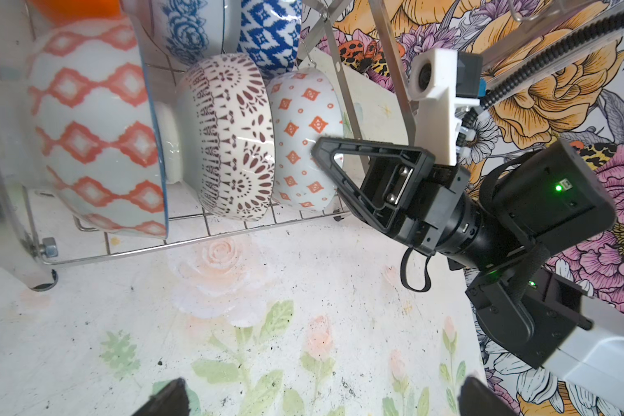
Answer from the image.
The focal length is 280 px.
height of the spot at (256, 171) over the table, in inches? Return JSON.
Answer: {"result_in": 5.3}
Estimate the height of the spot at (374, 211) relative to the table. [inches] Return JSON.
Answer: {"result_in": 6.0}
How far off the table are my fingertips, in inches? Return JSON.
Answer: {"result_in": 7.9}
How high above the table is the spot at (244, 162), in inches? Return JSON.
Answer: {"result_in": 5.3}
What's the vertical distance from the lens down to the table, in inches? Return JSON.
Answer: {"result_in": 11.0}
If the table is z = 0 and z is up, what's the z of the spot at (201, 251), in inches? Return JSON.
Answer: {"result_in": 0.0}
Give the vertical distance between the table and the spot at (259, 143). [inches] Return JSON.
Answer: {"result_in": 5.6}
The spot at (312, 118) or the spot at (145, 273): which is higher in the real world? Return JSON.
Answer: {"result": "spot at (312, 118)"}
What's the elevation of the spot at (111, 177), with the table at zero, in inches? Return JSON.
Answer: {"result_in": 5.2}
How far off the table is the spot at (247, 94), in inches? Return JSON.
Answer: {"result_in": 5.8}
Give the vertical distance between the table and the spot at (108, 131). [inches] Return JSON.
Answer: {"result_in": 5.6}
